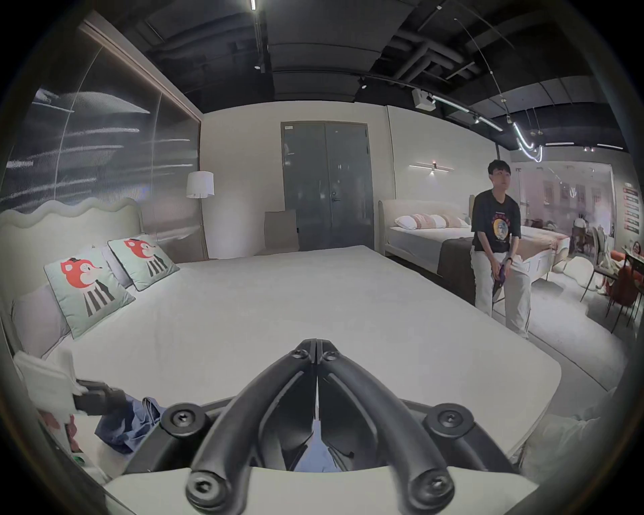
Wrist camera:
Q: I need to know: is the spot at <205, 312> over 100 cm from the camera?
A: no
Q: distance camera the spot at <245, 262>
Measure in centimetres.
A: about 121.1 cm
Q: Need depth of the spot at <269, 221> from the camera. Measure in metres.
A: about 2.058 m
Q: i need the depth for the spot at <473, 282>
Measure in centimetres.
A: about 126.1 cm
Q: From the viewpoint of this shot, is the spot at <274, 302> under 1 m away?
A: yes
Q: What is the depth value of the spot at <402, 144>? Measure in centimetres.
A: about 283.2 cm
